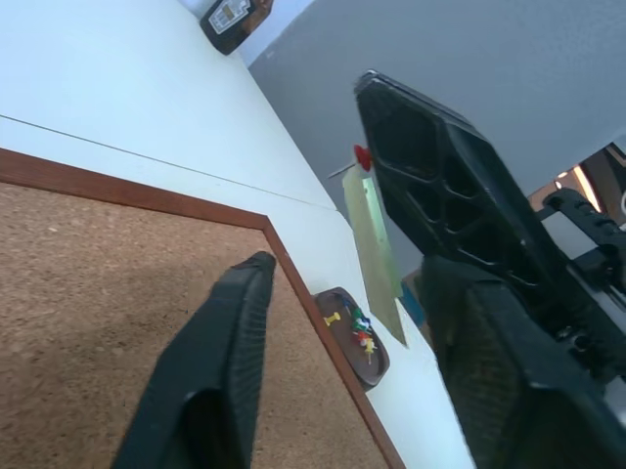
The surface at (279, 63) appears at a camera distance of 79 centimetres.
Of the pair the surface at (218, 217) and the surface at (89, 225), the one farther out is the surface at (218, 217).
The surface at (364, 109) lies at roughly 10 centimetres from the camera.
A string stretched from the surface at (364, 109) to the surface at (279, 63) would measure 77 centimetres.
